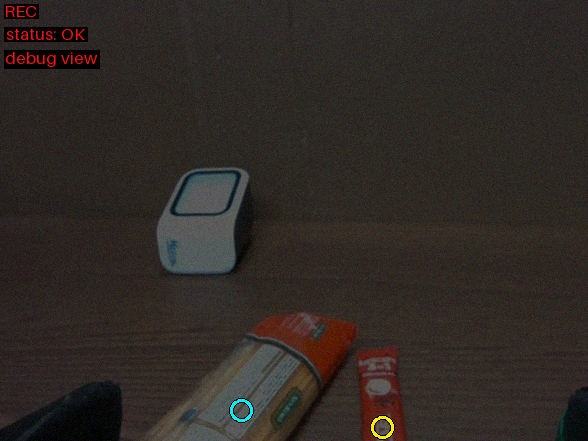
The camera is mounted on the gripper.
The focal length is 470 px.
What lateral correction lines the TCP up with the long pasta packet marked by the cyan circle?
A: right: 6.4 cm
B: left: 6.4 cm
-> B: left: 6.4 cm
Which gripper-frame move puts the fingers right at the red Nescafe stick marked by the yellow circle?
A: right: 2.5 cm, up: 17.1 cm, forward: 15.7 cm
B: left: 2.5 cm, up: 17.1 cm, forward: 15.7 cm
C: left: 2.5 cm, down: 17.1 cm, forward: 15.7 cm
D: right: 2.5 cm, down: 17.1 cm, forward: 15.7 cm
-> D: right: 2.5 cm, down: 17.1 cm, forward: 15.7 cm
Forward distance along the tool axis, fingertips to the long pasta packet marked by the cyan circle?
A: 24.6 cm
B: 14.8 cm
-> B: 14.8 cm
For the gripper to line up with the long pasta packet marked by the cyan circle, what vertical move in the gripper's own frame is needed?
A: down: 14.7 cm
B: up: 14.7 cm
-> A: down: 14.7 cm
